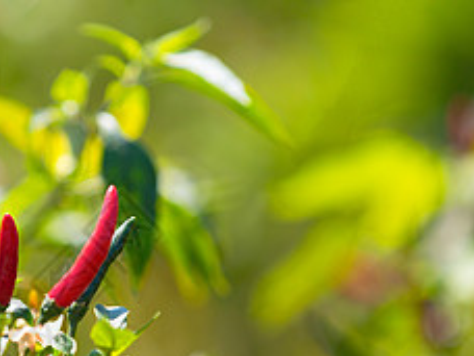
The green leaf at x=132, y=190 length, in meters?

Around 0.064 m, longest side.

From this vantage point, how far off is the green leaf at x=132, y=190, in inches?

That's 28.0 in.

